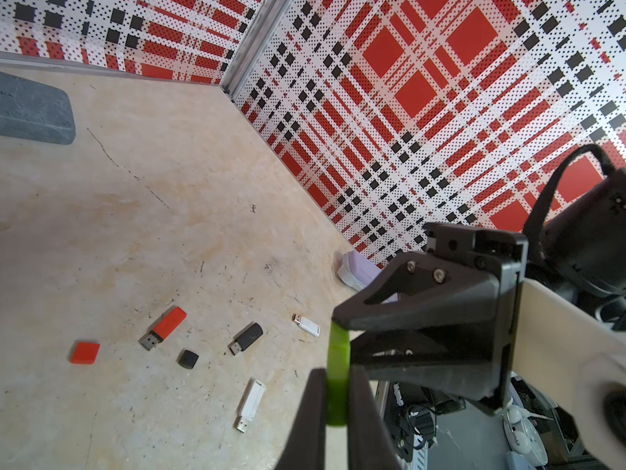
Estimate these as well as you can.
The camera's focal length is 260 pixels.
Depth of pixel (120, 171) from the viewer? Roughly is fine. The depth is 16 inches.
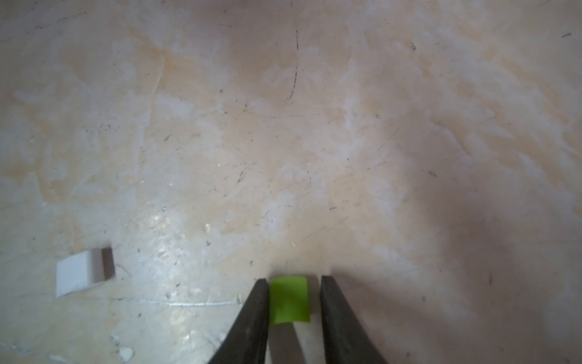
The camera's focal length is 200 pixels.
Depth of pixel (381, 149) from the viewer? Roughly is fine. The depth is 5 inches.
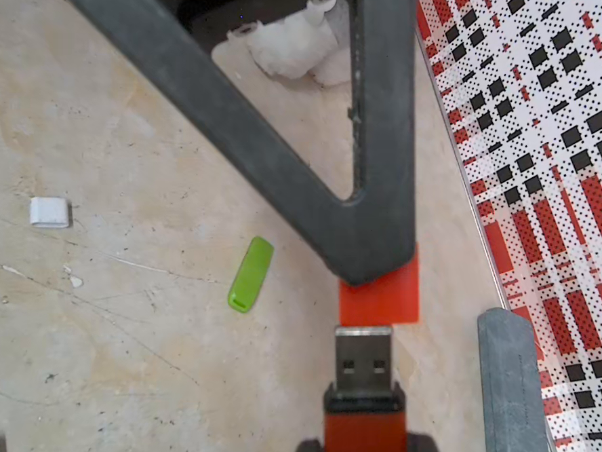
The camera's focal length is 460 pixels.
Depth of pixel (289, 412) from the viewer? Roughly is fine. The depth is 14 inches.
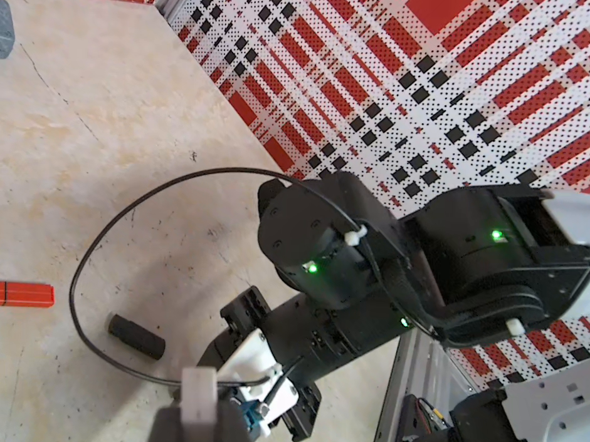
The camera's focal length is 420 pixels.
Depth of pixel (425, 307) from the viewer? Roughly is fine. The depth is 11 inches.
